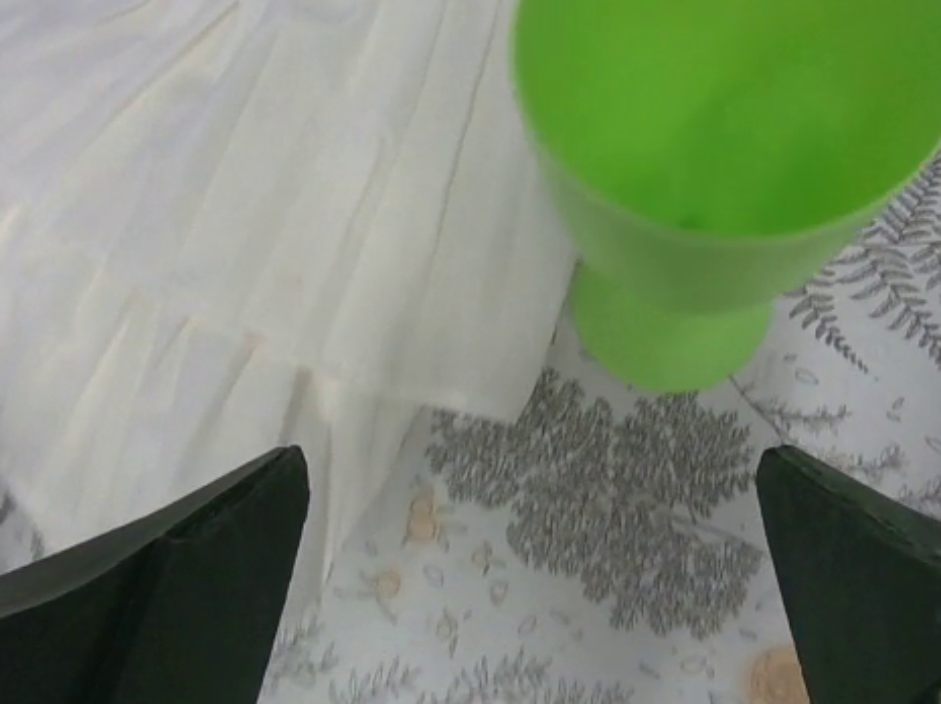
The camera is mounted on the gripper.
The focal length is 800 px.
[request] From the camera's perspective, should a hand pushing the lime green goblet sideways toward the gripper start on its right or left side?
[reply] Right
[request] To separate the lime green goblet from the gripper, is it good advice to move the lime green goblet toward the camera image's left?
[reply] No
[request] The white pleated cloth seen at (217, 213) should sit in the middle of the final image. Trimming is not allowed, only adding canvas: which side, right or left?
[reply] Left
